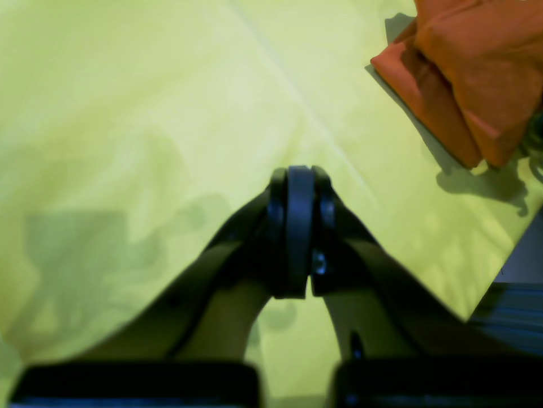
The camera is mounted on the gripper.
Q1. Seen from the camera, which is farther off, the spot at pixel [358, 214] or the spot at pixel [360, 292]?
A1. The spot at pixel [358, 214] is farther.

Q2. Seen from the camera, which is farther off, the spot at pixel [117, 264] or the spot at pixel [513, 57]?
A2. The spot at pixel [513, 57] is farther.

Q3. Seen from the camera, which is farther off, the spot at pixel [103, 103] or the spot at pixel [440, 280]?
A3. The spot at pixel [440, 280] is farther.

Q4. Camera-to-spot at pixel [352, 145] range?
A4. 0.235 m from the camera.

